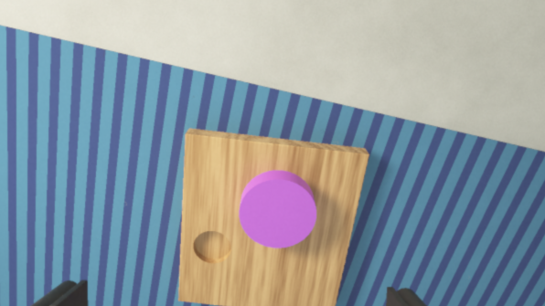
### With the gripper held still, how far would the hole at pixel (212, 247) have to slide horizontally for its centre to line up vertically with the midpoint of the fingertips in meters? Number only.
0.05

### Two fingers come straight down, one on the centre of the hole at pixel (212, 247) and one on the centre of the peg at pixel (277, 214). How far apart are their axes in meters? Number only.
0.06

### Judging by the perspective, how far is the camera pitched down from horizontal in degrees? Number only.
71

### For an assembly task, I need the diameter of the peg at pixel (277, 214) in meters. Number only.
0.05

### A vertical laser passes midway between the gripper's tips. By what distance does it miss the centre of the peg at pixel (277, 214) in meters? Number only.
0.02

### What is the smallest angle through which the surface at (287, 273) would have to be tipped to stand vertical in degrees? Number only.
90

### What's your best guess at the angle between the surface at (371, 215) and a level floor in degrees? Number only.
0

